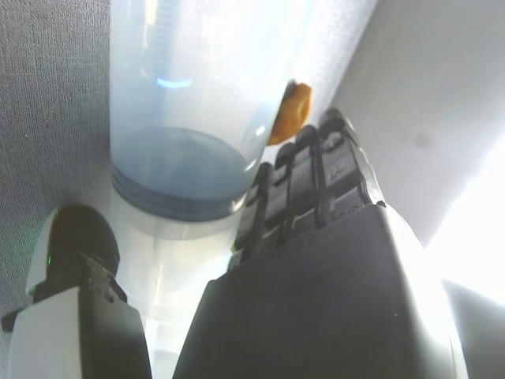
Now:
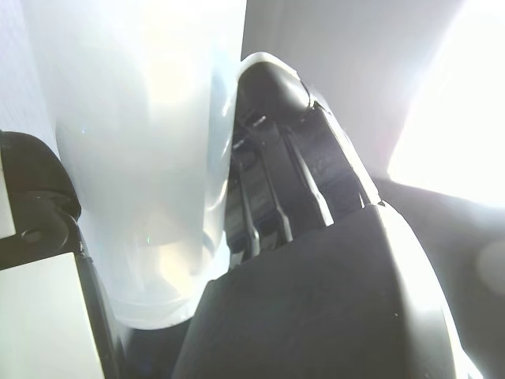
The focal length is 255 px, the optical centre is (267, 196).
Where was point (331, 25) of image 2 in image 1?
[396, 119]
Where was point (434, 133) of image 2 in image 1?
[475, 229]
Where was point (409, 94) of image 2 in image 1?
[457, 190]
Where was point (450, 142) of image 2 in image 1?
[489, 240]
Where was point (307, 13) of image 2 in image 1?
[375, 105]
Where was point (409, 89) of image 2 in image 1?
[457, 186]
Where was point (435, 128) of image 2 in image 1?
[477, 225]
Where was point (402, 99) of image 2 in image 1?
[449, 194]
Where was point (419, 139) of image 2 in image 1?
[459, 232]
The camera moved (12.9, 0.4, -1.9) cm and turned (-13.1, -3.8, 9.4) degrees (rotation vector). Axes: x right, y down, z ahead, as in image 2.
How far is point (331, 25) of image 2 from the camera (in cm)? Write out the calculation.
Same point in image 1: (396, 119)
Lens distortion: small
With the camera's turn undone = (396, 119) rotated by (13.1, 3.8, -9.4) degrees = (413, 19)
Parallax in x = 413 - 331 = 82 px
Pixels from centre = 413 - 267 = 146 px
Depth = (focal length * move right - pixels from centre * move ahead) / parallax = (255 * 12.9 - 146 * (-1.9)) / 82 = (3289.5 - (-277.4)) / 82 = 3566.9 / 82 = 43.5 cm
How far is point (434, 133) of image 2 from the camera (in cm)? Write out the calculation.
Same point in image 1: (475, 229)
Lens distortion: small
With the camera's turn undone = (475, 229) rotated by (13.1, 3.8, -9.4) degrees = (506, 132)
Parallax in x = 506 - 434 = 72 px
Pixels from centre = 506 - 267 = 239 px
Depth = (focal length * move right - pixels from centre * move ahead) / parallax = (255 * 12.9 - 239 * (-1.9)) / 72 = (3289.5 - (-454.1)) / 72 = 3743.6 / 72 = 52.0 cm
